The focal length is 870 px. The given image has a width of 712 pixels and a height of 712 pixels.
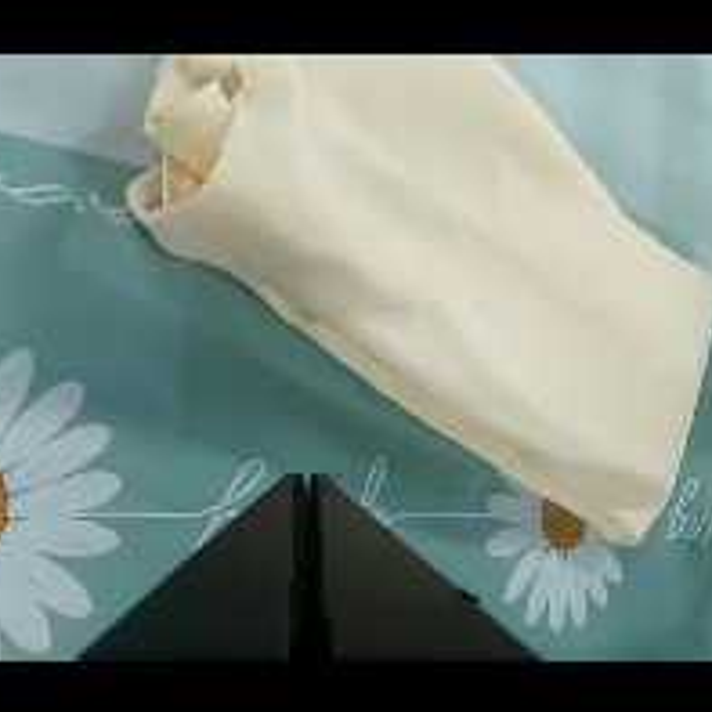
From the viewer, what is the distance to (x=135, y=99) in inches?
12.95

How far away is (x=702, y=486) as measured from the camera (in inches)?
21.72

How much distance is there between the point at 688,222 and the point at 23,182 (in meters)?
0.406

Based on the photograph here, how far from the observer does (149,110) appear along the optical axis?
1.021 feet

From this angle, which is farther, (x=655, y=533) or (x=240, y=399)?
(x=655, y=533)

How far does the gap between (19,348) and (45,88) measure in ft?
0.308

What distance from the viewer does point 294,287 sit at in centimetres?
33.5

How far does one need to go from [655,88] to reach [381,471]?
0.303m

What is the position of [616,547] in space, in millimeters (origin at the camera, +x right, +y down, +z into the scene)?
(147, 109, 496)

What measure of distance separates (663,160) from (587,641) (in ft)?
0.936

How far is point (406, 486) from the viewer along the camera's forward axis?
1.325 feet

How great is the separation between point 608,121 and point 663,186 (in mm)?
59

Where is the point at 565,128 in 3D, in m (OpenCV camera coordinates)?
(0.114, -0.124, 0.480)

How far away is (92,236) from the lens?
0.317 m

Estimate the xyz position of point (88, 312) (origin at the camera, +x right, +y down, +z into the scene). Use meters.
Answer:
(-0.098, -0.016, 0.314)

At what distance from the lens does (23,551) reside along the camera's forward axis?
0.295m

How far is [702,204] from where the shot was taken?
557mm

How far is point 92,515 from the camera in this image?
0.311m

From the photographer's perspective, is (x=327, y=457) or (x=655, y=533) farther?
(x=655, y=533)

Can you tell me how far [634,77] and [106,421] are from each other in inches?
14.75

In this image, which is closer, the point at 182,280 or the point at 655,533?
the point at 182,280
